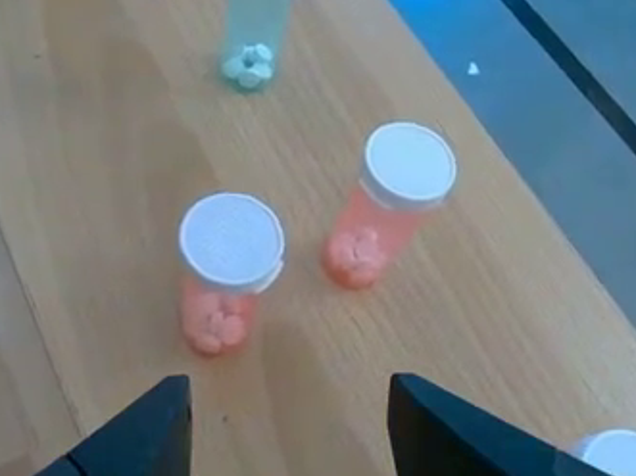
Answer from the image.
Query: Would a person facing the camera see the white cap at [231, 235] to the right of the bottle at [406, 185]?
Result: Yes.
Query: If the white cap at [231, 235] stays put and the bottle at [406, 185] is nudged so they touch, which way is the bottle at [406, 185] nudged, left or right, as the camera sees it?
Result: Left.
